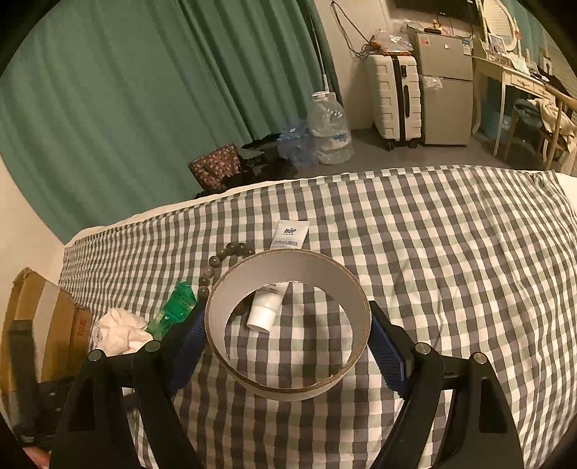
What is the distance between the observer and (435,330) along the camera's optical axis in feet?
0.404

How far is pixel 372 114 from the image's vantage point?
4.481ft

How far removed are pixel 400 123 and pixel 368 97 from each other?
39.9cm

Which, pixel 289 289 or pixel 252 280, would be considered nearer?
pixel 252 280

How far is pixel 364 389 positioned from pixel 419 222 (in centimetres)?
14.7

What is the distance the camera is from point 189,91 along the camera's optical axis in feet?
3.680

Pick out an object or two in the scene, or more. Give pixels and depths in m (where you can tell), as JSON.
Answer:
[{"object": "white sachet", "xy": [290, 234], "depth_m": 0.207}, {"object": "cream tube", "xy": [267, 310], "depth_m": 0.158}, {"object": "bracelet", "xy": [220, 256]}, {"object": "wide cardboard ring", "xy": [289, 393]}, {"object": "checked bedspread", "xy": [451, 252], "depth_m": 0.152}, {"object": "suitcase", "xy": [397, 97], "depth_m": 0.963}]

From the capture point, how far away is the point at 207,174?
132.9 cm

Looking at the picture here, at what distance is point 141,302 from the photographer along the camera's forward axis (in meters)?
0.221

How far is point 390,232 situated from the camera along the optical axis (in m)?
0.181

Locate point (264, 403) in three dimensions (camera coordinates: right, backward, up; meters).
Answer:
(-0.018, -0.130, -0.118)

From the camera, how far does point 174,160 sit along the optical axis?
105.9 cm

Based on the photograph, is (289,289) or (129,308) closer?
(289,289)

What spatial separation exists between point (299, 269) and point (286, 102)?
69.37 inches

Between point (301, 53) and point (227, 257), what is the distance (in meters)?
1.674

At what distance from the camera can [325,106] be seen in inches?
40.88

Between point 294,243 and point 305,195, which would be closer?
point 294,243

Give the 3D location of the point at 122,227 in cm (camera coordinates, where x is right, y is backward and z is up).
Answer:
(-30.7, -32.3, 2.7)
